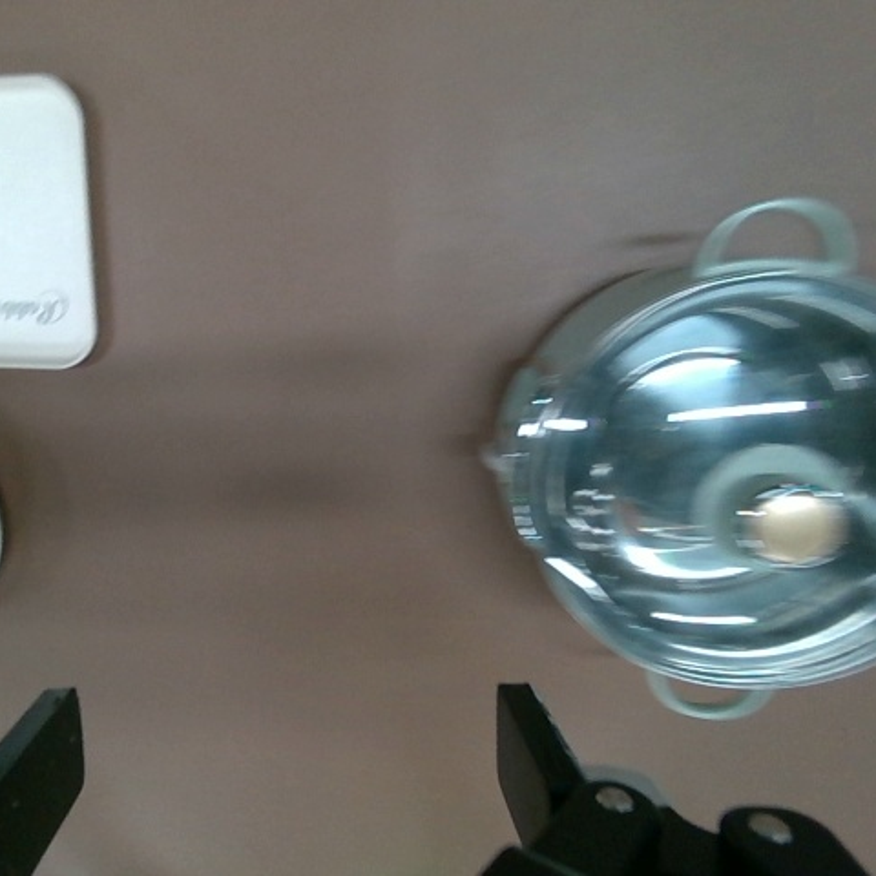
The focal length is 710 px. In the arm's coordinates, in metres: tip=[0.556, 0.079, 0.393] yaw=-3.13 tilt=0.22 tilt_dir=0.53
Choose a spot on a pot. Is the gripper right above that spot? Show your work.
Pot: pixel (734, 530)
Spot straight below the gripper: (415, 405)
Offset right in the image ~ 0.174 m
Offset up in the image ~ -0.029 m
Image right, in the arm's axes = (cos(yaw), sin(yaw)) = (cos(-3.13), sin(-3.13)) = (-1.000, -0.012)
Image up, in the arm's axes = (-sin(yaw), cos(yaw)) = (0.012, -1.000)
Move = offset right * image right + offset up * image up = 0.174 * (-1.000, -0.012) + (-0.029) * (0.012, -1.000) = (-0.174, 0.027) m
New position = tip + move = (0.556, 0.079) + (-0.174, 0.027) = (0.382, 0.106) m
Length of the move = sqrt((-0.174)**2 + 0.027**2) = 0.176 m
Lined up (within 0.02 m)? 0.176 >= 0.02, so no
